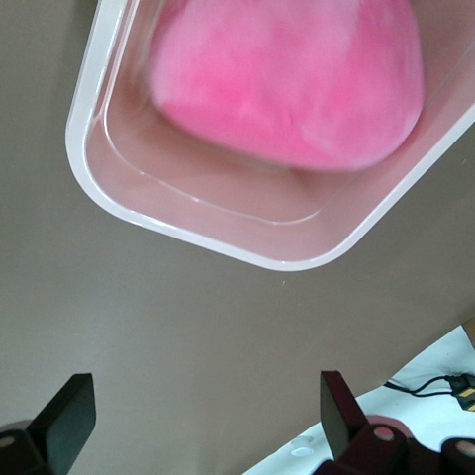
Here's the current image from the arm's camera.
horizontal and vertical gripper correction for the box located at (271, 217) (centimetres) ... right: 5, up: 6
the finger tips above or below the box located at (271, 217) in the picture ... below
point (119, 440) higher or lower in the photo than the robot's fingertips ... lower
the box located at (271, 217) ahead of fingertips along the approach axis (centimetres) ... 20
